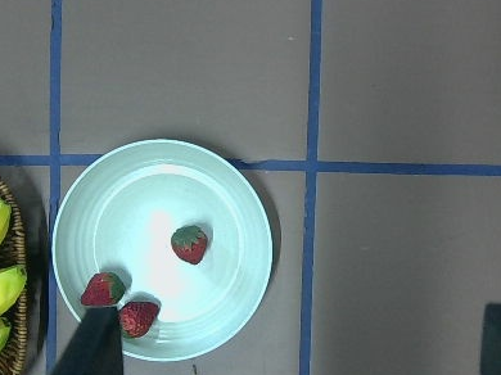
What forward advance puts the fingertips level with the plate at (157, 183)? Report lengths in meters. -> Still 0.380 m.
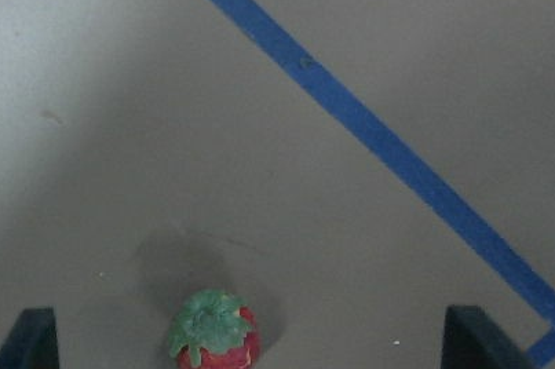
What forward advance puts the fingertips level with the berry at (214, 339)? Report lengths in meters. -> Still 0.056 m.
